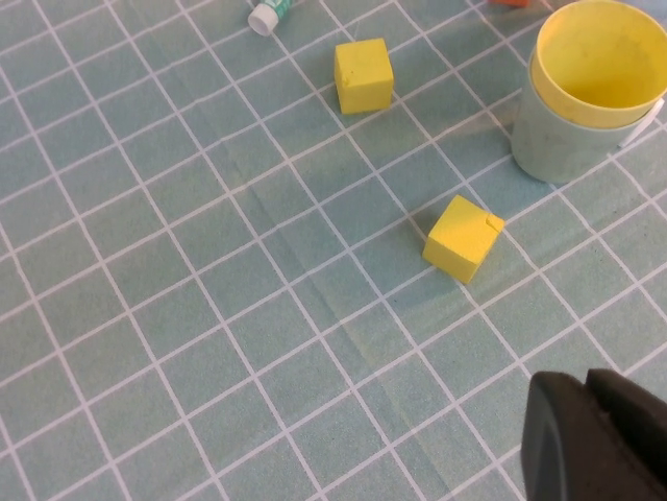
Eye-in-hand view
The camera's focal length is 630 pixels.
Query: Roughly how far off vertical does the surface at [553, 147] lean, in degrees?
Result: 6
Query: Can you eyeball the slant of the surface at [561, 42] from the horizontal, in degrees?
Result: 78
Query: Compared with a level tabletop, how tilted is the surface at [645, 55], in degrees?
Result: 79
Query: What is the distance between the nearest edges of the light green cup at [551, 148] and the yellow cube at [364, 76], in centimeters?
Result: 8.2
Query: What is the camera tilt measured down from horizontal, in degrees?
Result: 68
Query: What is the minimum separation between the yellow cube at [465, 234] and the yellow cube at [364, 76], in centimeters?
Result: 9.4
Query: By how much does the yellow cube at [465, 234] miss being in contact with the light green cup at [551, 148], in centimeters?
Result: 4.9
